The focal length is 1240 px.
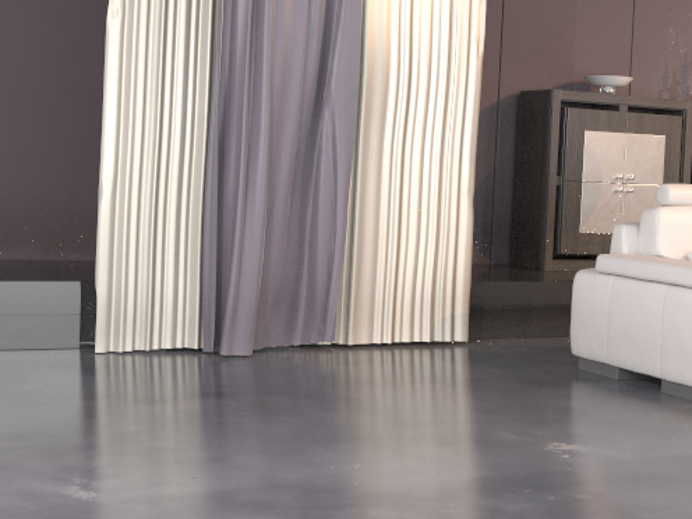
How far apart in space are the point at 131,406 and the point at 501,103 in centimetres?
392

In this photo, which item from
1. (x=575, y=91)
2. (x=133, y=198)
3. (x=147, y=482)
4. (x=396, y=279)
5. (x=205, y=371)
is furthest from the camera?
(x=575, y=91)

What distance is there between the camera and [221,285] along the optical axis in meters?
5.50

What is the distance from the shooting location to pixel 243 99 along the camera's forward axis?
5.41 metres

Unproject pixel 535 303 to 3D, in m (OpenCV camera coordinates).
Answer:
(1.00, 0.23, 6.56)

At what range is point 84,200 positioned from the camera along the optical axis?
256 inches

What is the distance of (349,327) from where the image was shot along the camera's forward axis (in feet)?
19.4

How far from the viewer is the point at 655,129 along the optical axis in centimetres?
755

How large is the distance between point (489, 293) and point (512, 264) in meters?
1.22

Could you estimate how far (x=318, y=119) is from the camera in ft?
18.8

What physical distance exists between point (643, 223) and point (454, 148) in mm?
1054

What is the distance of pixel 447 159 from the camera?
20.0 feet

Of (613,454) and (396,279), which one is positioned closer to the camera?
(613,454)

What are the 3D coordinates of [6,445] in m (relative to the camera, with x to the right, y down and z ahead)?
(-1.00, 0.54, 3.68)

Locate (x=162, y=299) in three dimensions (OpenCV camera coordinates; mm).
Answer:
(-815, 175, 5528)

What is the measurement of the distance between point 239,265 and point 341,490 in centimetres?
225

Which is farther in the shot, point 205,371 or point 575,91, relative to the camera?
point 575,91

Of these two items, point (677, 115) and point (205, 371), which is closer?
point (205, 371)

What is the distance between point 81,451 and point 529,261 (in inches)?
168

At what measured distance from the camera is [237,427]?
4066 mm

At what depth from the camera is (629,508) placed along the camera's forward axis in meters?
3.30

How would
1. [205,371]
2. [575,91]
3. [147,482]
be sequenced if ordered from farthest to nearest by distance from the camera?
[575,91] → [205,371] → [147,482]

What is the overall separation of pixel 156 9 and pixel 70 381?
5.59ft
